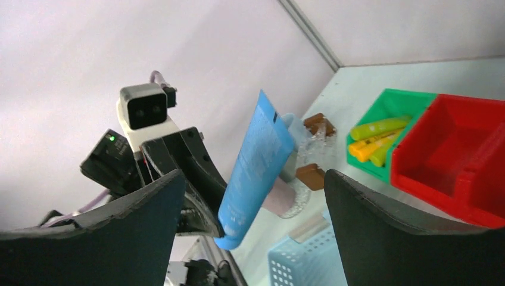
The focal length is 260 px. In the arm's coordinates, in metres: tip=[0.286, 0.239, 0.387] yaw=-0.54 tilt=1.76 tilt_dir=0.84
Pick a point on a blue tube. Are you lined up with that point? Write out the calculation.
Blue tube: pixel (268, 143)
Spot straight below the gripper: below the image
Gap right in the image: about 0.016 m
Gap up in the image: about 0.010 m
Image right, in the arm's axes = (cos(yaw), sin(yaw)) = (cos(-0.54), sin(-0.54)) = (0.858, -0.514)
Image up, in the arm's axes = (-sin(yaw), cos(yaw)) = (0.514, 0.858)
Move = gap right * image right + gap up * image up = 0.016 * (0.858, -0.514) + 0.010 * (0.514, 0.858) = (0.019, 0.000) m
Target = tip + move = (0.286, 0.239) + (0.019, 0.000) = (0.305, 0.239) m
Length of the move = sqrt(0.019^2 + 0.000^2) = 0.019 m
Lined up (within 0.02 m)? 0.019 < 0.02, so yes
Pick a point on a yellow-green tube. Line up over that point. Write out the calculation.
Yellow-green tube: pixel (370, 129)
Spot straight below the gripper: below the image
Gap right in the image: about 0.045 m
Gap up in the image: about 0.334 m
Image right, in the arm's axes = (cos(yaw), sin(yaw)) = (cos(-0.54), sin(-0.54)) = (0.858, -0.514)
Image up, in the arm's axes = (-sin(yaw), cos(yaw)) = (0.514, 0.858)
Move = gap right * image right + gap up * image up = 0.045 * (0.858, -0.514) + 0.334 * (0.514, 0.858) = (0.210, 0.263) m
Target = tip + move = (0.286, 0.239) + (0.210, 0.263) = (0.496, 0.502) m
Length of the move = sqrt(0.210^2 + 0.263^2) = 0.337 m
Already lined up (within 0.02 m)? 0.337 >= 0.02, so no
